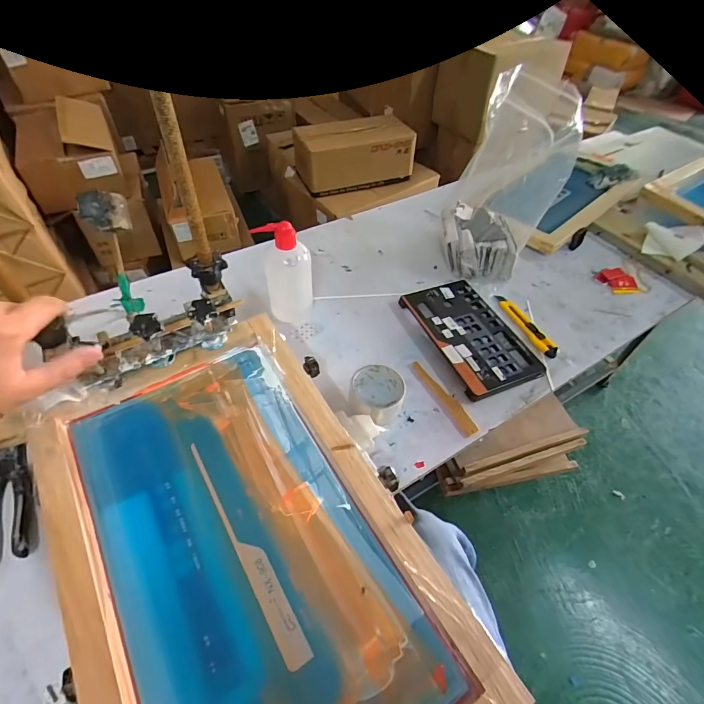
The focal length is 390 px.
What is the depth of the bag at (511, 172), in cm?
73.1
